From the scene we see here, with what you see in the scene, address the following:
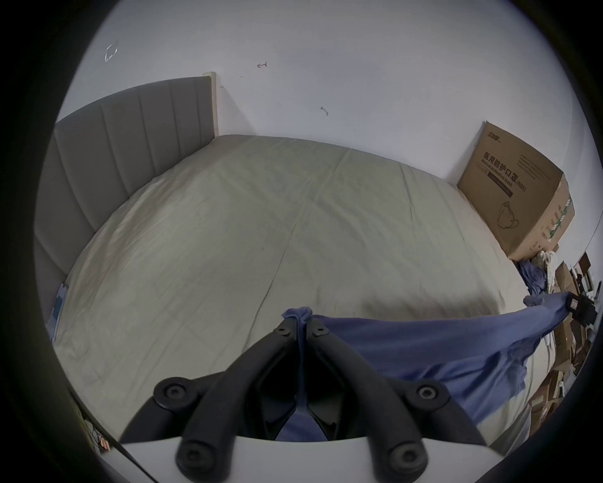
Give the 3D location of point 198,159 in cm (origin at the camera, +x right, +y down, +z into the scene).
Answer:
(-41.0, -32.8, 58.3)

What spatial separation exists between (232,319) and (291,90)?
3.151 feet

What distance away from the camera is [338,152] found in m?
0.734

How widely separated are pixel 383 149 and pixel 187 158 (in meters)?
0.965

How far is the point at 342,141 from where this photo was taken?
0.832m

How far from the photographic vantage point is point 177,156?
22.42 inches

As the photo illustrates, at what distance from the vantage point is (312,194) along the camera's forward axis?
1.478ft

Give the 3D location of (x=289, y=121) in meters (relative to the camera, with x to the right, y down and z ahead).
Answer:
(-0.065, -0.626, 0.788)

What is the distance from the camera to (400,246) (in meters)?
0.359

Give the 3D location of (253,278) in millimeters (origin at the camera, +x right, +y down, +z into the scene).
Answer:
(-76, 57, 271)

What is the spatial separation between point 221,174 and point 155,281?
1.232 ft

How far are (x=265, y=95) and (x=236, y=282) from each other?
36.08 inches

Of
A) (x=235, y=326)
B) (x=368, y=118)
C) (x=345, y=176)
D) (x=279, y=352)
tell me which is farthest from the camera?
(x=368, y=118)

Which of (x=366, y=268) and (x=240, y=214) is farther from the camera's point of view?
(x=240, y=214)

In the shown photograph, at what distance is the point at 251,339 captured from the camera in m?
0.207

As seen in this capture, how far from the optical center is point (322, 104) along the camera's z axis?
70.5cm

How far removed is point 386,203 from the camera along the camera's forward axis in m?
0.474

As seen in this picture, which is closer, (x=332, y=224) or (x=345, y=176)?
(x=332, y=224)

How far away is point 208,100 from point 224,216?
2.558 ft

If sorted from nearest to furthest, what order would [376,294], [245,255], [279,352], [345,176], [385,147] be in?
[279,352]
[376,294]
[245,255]
[345,176]
[385,147]

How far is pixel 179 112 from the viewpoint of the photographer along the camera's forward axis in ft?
1.588

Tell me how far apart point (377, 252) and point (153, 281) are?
42.9 cm
